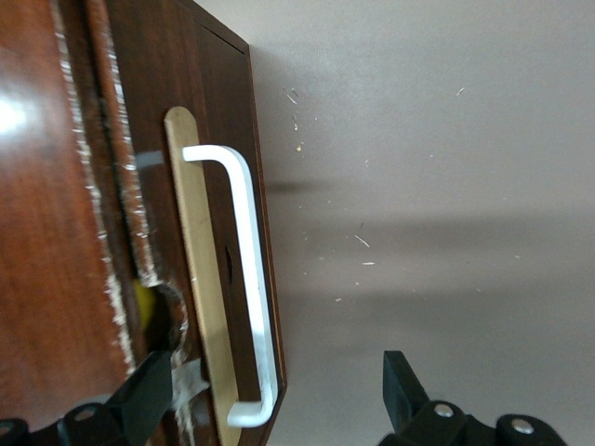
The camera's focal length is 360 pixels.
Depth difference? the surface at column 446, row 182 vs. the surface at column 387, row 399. ~166 mm
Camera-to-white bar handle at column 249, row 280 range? ~191 mm
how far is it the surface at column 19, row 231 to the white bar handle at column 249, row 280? ~103 mm
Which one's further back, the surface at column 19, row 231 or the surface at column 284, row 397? the surface at column 284, row 397
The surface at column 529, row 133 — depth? ~288 mm
